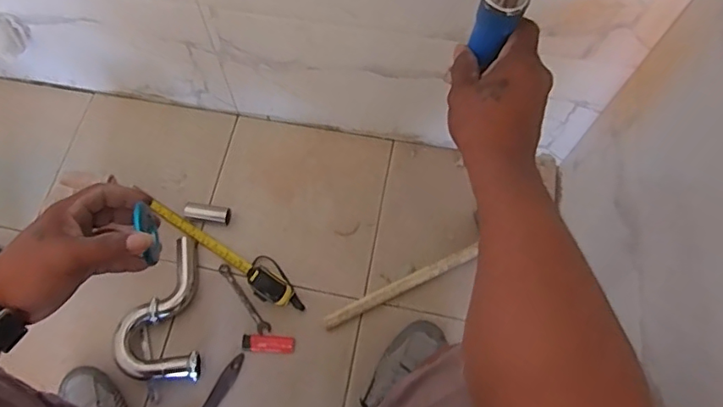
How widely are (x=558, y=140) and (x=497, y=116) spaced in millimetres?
516

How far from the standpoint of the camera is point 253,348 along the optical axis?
2.791 ft

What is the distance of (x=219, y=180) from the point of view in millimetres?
966

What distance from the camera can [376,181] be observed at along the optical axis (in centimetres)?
96.0

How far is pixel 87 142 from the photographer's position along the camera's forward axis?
1016 millimetres

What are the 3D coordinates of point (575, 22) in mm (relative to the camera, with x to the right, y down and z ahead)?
(255, -218, 650)

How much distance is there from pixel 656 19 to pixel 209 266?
72.9 cm

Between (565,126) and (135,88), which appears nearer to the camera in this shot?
(565,126)

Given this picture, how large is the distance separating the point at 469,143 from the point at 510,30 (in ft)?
0.333

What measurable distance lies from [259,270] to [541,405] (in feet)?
1.929

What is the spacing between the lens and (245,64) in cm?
86.5

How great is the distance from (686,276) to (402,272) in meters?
0.447

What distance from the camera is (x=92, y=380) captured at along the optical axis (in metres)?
0.799

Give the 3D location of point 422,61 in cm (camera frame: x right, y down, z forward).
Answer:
(8.5, -20.3, 76.2)

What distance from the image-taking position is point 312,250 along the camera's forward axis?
0.920m

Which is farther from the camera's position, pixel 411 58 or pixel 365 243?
pixel 365 243

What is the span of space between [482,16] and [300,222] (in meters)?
0.566

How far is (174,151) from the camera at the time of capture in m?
0.995

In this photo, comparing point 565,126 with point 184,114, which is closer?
point 565,126

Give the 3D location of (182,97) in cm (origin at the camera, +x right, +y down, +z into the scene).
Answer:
(-34.3, -20.1, 99.4)

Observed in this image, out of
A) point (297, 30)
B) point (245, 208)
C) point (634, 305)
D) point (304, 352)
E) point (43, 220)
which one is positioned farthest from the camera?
point (245, 208)

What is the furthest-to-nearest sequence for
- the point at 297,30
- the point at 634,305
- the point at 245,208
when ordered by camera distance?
the point at 245,208 → the point at 297,30 → the point at 634,305

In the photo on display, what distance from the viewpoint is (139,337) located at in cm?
85.0
